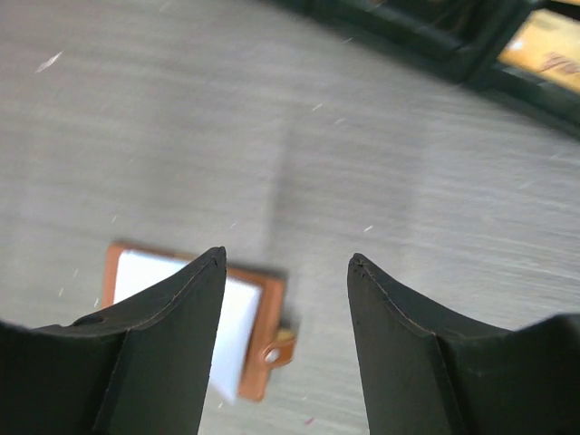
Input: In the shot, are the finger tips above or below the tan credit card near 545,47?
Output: Below.
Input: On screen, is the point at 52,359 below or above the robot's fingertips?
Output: Below.
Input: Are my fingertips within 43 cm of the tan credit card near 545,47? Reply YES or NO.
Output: YES.
